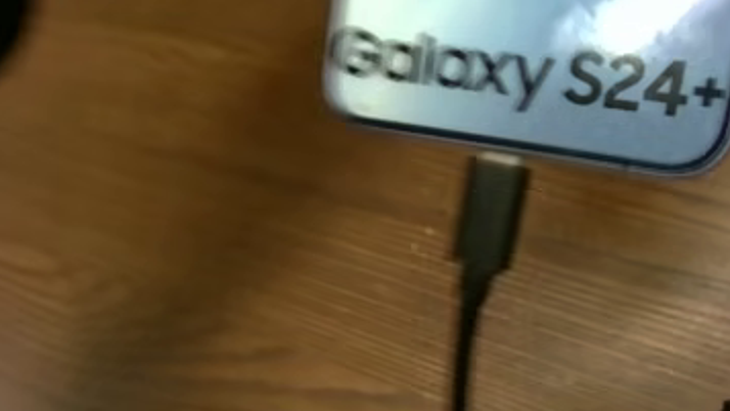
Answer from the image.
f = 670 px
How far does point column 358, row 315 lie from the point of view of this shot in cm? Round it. It's about 34 cm away.
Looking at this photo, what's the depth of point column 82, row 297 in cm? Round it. Estimated at 43 cm.
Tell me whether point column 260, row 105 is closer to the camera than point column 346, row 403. No
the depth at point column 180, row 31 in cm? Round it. Somewhere near 44 cm.
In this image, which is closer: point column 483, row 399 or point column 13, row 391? That would be point column 483, row 399.
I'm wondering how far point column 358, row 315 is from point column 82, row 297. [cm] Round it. Estimated: 20 cm.
